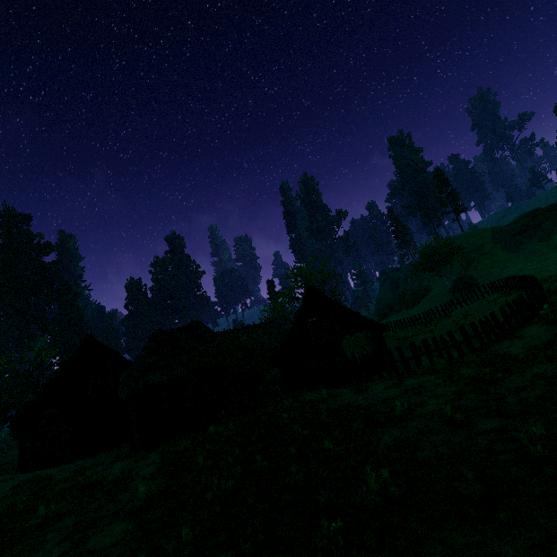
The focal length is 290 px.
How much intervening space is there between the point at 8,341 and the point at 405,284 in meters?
108

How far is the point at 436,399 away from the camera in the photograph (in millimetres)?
9155

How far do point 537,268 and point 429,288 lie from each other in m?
20.7

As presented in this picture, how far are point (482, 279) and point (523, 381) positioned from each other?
48.7m

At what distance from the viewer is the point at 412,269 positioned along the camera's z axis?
2827 inches

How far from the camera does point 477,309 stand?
974 inches

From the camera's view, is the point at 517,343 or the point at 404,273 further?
the point at 404,273

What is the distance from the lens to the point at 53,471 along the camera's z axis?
14.6 m

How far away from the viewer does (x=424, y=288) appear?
60.5 m

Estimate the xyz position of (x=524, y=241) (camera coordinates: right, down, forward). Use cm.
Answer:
(4388, -657, 5073)

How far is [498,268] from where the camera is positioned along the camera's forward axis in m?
49.9

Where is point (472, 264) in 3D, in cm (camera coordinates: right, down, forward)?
(3787, -281, 5563)

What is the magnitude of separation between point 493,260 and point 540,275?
16.1 metres

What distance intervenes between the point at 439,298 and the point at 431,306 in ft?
11.4

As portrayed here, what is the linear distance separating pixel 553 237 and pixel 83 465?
65.8 metres

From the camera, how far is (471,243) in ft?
190

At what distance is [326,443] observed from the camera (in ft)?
23.6

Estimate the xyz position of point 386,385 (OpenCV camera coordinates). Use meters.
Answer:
(4.66, 4.61, 12.34)

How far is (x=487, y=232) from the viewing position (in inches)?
2259
